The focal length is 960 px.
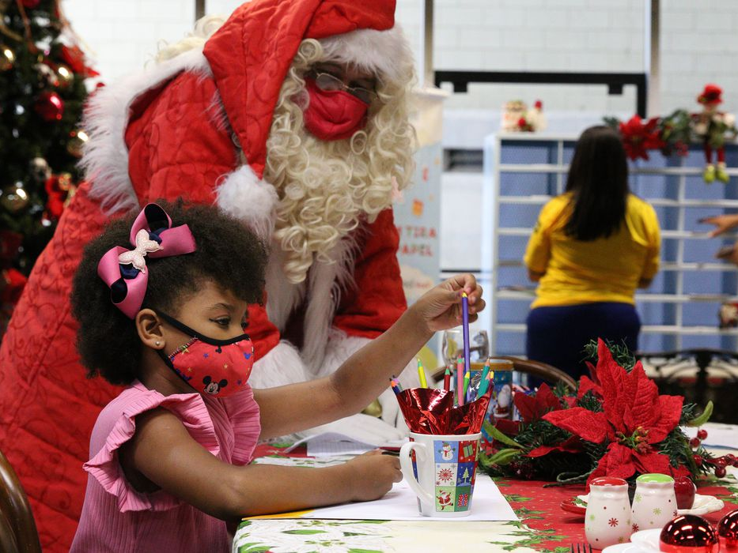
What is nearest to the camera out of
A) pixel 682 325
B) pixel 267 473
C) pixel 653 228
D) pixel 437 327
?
pixel 267 473

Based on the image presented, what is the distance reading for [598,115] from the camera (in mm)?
6520

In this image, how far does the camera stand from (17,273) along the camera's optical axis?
3.55 meters

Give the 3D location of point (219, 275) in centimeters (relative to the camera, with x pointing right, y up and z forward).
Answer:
(-20, 0, 131)

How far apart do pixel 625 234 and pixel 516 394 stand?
2.31 m

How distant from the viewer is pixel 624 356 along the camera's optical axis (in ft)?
4.32

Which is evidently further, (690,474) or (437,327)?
(437,327)

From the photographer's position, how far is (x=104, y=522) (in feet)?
4.03

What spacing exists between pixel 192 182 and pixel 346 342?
1.52 feet

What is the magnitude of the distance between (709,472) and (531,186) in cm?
446

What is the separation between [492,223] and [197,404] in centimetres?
455

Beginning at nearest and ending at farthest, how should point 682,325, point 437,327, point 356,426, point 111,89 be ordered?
1. point 437,327
2. point 356,426
3. point 111,89
4. point 682,325

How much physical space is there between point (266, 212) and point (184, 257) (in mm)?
604

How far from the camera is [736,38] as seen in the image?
6.56m

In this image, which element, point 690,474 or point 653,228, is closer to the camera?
point 690,474

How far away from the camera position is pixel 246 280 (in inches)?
52.9

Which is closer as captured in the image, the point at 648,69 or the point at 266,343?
the point at 266,343

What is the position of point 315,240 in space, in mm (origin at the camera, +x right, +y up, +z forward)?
(-109, 73, 1935)

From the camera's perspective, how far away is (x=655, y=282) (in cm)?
576

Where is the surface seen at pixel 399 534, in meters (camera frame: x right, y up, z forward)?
(0.03, -0.28, 1.02)

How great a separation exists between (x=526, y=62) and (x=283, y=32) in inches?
190

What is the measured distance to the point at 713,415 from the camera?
10.4 ft

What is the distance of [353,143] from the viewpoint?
6.75 ft
